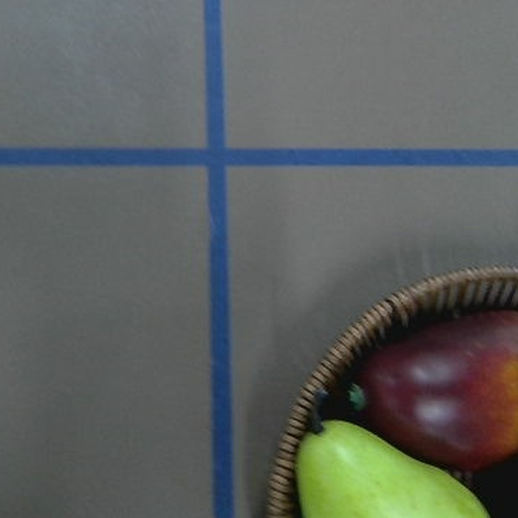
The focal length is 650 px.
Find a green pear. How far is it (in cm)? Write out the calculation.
Position in the image: (364, 491)
Edges: (297, 481), (456, 481)
Apparent size = 456 − 297 = 159 px
Physical size ≈ 6.0 cm
Distance from the camera = focal length × physical size ÷ apparent size = 650 × 6.0 ÷ 159 = 24.5 cm
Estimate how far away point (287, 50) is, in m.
0.35
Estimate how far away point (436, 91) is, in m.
0.36
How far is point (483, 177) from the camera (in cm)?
35.7
